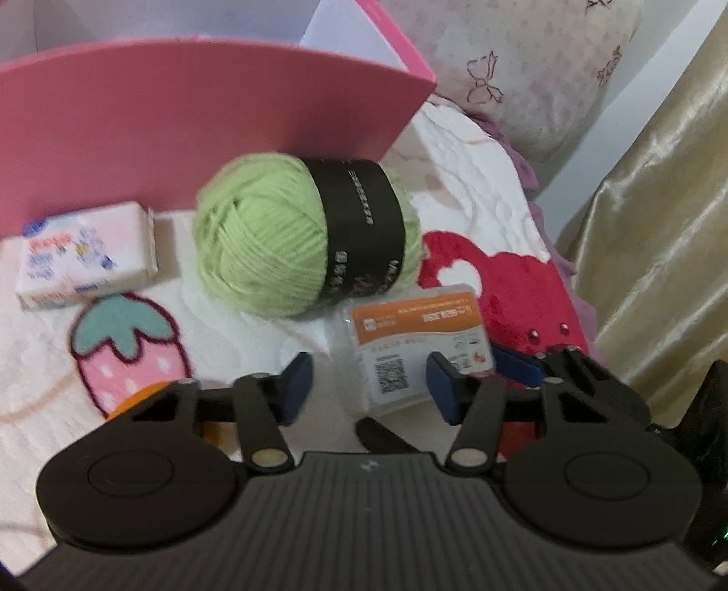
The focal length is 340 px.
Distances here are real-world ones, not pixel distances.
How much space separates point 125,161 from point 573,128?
0.552 meters

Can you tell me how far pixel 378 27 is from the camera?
0.177 meters

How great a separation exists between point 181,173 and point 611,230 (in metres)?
0.599

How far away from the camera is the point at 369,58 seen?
189mm

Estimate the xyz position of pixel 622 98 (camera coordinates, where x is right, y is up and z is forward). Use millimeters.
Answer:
(577, 439, 515)

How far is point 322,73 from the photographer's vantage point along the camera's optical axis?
0.124m

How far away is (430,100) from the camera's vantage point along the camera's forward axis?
351 millimetres

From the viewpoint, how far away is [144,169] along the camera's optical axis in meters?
0.133

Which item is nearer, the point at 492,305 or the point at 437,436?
the point at 437,436

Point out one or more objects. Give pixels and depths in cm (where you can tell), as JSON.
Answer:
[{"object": "gold curtain", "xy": [660, 227]}, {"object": "pink box", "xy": [182, 123], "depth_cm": 12.0}, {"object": "green yarn ball", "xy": [296, 241], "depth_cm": 13.0}, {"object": "tissue pack", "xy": [87, 255], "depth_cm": 12.3}, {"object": "orange label", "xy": [417, 315], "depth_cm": 17.2}]

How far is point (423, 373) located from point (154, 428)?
125mm

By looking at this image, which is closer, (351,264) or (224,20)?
(351,264)

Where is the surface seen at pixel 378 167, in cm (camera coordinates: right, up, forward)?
(0.5, 6.2, 16.3)

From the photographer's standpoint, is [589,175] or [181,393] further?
[589,175]

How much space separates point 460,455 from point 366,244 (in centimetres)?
10.0

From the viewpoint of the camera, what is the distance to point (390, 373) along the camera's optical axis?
0.156 m

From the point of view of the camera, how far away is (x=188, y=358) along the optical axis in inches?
5.72

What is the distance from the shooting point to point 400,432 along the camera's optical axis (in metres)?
0.174
